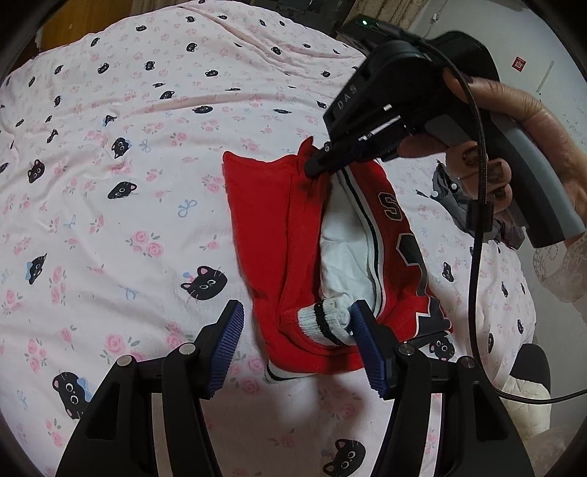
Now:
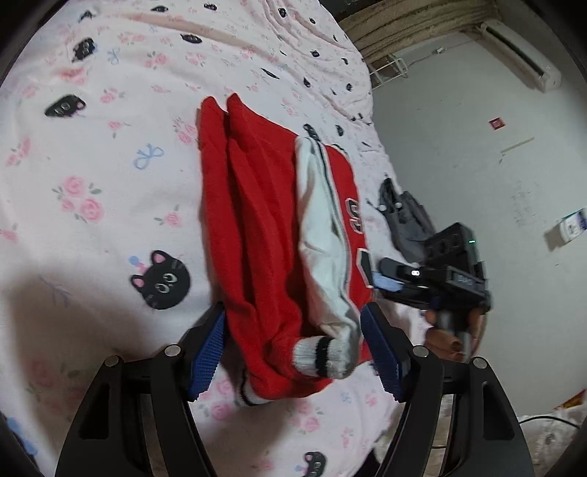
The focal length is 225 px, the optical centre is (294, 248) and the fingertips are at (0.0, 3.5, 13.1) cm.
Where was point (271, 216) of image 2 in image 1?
[282, 226]
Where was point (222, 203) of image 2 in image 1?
[243, 225]
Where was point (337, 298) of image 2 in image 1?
[346, 275]
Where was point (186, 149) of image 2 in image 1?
[214, 195]
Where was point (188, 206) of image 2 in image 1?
[223, 234]
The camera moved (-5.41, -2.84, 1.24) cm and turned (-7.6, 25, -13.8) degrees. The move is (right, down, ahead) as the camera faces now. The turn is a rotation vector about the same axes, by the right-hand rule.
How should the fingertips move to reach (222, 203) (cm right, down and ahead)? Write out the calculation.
Match in image 1: (243, 225)
Lens distortion: small
Without the rotation = (243, 225) rotated by (7.6, -25, 13.8) degrees = (131, 156)
Parallax in x = 131 - 222 = -91 px
Pixels from centre = 131 - 294 = -163 px
Depth = (focal length * move right - pixels from centre * move ahead) / parallax = (225 * (-5.41) - (-163) * 1.24) / (-91) = (-1217.25 - (-202.12)) / (-91) = -1015.13 / (-91) = 11.2 cm
Right of the camera ≈ -3.8 cm
Down from the camera ≈ -2.3 cm
Offset = (right, down, depth) - fingertips = (-3.8, -2.3, 11.2) - (0.0, 3.5, 13.1) = (-3.8, -5.8, -1.9) cm
If I closed now, would that point be between the fingertips? no
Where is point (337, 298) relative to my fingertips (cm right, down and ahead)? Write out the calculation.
Match in image 1: (346, 275)
Lens distortion: small
Without the rotation = (346, 275) rotated by (7.6, -25, 13.8) degrees = (243, 244)
Parallax in x = 243 - 337 = -94 px
Pixels from centre = 243 - 294 = -51 px
Depth = (focal length * move right - pixels from centre * move ahead) / parallax = (225 * (-5.41) - (-51) * 1.24) / (-94) = (-1217.25 - (-63.24)) / (-94) = -1154.01 / (-94) = 12.3 cm
Right of the camera = (x - centre x) * depth / focal length = (337 - 294) * 12.3 / 225 = 2.4 cm
Down from the camera = (y - centre y) * depth / focal length = (298 - 248) * 12.3 / 225 = 2.7 cm
Offset = (right, down, depth) - fingertips = (2.4, 2.7, 12.3) - (0.0, 3.5, 13.1) = (2.4, -0.8, -0.8) cm
If I closed now, would that point be between the fingertips? maybe
